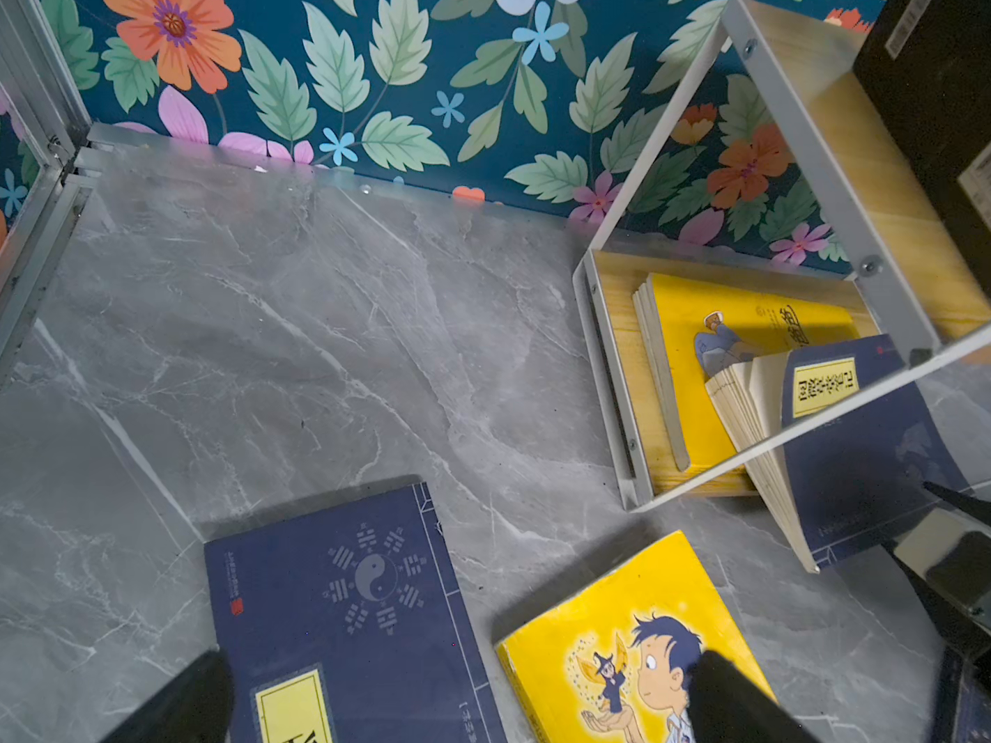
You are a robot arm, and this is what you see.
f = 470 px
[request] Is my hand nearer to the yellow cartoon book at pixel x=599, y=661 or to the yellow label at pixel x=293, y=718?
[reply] Go with the yellow label.
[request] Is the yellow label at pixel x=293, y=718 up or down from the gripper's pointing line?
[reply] In the tool frame, the vertical direction toward the yellow label at pixel x=293, y=718 is down.
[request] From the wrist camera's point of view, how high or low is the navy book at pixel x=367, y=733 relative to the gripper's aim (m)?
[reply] I'd say 0.154 m down.
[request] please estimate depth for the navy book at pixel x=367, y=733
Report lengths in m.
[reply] Maybe 0.236 m.
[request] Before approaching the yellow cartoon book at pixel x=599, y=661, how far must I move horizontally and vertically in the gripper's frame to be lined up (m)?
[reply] In the end effector's frame, pointing the fingers straight at the yellow cartoon book at pixel x=599, y=661 calls for a shift of 0.084 m to the right and 0.161 m down.
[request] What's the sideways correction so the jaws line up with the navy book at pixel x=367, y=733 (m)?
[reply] For the navy book at pixel x=367, y=733: 0.046 m to the left.
